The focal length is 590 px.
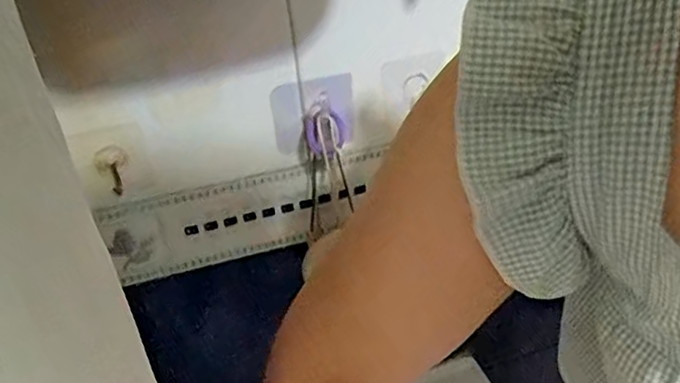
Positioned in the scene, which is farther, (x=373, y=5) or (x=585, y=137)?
(x=373, y=5)

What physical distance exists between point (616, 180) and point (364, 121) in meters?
0.292

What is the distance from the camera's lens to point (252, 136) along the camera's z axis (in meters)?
0.493

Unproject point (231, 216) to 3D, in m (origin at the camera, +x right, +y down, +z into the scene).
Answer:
(-0.098, 0.023, 0.527)

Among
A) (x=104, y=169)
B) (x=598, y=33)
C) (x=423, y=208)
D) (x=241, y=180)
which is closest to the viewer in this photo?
(x=598, y=33)

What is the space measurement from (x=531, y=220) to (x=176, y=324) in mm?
421

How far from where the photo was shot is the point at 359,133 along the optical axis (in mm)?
519

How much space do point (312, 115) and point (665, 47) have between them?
0.999ft

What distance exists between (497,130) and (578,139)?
0.033 metres

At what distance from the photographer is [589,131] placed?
0.244 m

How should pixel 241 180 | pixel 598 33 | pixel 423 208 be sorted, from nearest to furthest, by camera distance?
pixel 598 33 < pixel 423 208 < pixel 241 180

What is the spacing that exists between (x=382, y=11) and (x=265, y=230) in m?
0.220

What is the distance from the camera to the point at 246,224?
53.3cm

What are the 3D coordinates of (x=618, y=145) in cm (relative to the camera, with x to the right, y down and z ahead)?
(11.4, -1.9, 24.1)

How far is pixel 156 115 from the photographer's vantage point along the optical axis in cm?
46.1

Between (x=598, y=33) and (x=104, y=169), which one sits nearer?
(x=598, y=33)

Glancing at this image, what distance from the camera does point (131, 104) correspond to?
0.451m

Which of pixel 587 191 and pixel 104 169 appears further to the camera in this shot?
pixel 104 169

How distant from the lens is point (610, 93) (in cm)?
23.7

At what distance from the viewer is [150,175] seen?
478 millimetres

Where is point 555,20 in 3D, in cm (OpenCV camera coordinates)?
(8.8, -7.0, 24.0)

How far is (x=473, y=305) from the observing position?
13.51 inches

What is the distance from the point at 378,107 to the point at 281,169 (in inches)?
4.02
